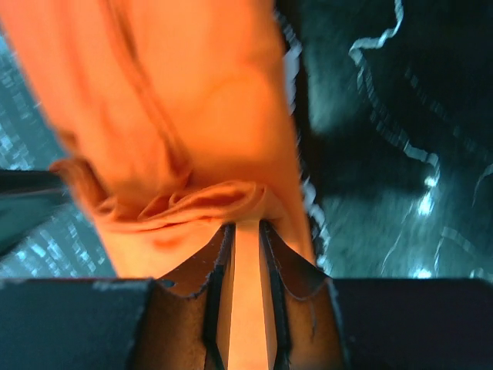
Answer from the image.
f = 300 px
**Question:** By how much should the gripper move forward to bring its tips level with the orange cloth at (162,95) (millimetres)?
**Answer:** 56

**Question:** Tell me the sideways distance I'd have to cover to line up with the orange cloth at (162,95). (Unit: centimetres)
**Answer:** 4.3 to the left

